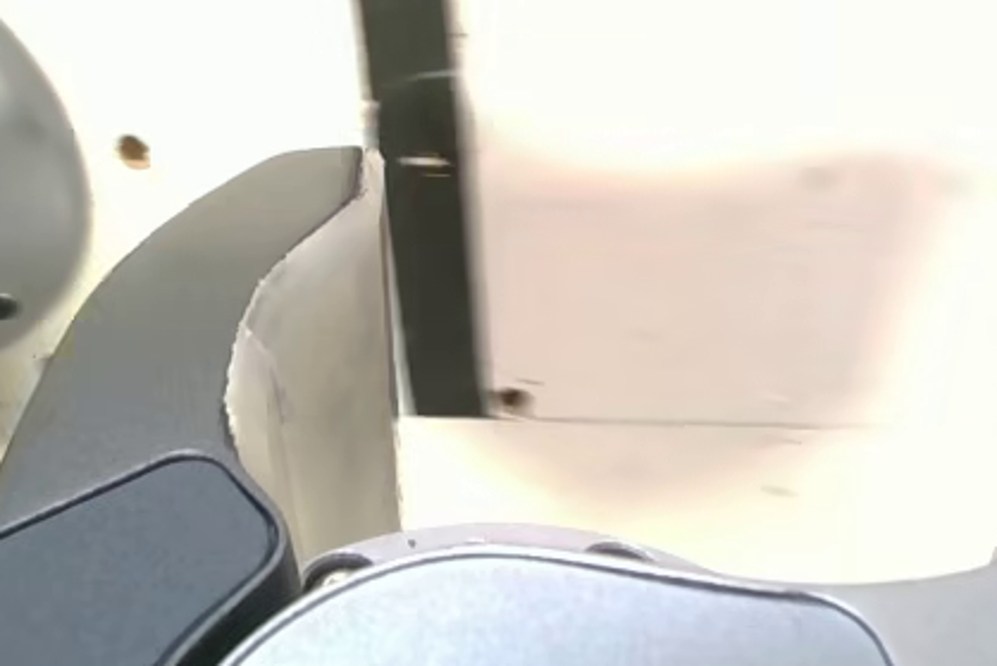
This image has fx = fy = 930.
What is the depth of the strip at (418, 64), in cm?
18.0
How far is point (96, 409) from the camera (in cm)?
7.9
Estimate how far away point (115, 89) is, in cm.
19.5
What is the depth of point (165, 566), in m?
0.066
